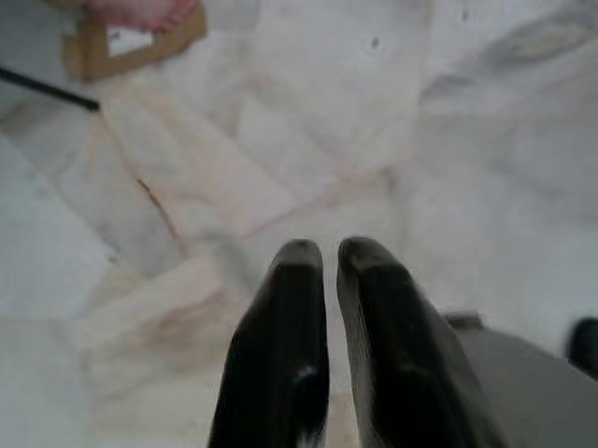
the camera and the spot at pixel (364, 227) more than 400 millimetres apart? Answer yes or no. Yes
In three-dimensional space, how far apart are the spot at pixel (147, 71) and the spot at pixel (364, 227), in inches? The distance is about 22.3 inches.
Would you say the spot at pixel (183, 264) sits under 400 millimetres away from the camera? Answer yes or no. No
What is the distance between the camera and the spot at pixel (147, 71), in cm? 79.9 centimetres.
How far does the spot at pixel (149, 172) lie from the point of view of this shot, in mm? The depth is 770 millimetres.
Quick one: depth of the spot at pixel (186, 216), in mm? Around 731 millimetres.
